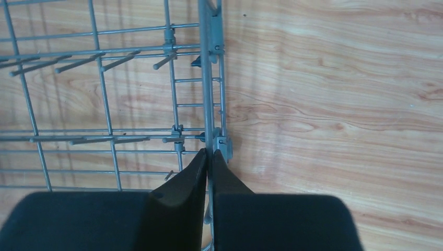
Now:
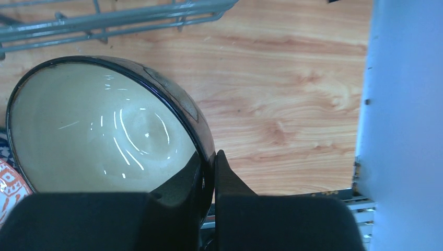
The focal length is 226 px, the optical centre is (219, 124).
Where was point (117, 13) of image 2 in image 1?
hidden
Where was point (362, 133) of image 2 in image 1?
out of view
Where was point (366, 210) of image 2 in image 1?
out of view
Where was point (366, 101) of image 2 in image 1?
out of view
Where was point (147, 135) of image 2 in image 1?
out of view
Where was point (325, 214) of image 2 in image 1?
on the gripper
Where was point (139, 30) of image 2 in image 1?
hidden
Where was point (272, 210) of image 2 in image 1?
on the gripper
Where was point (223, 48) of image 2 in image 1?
hidden
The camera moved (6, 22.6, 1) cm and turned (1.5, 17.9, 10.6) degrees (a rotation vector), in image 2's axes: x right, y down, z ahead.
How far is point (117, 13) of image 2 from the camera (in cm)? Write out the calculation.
Same point in image 1: hidden, so can't triangulate
Depth by eye ~ 28.9 cm
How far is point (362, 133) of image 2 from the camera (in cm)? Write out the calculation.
Same point in image 1: out of view, so can't triangulate
Depth by eye ~ 45.8 cm
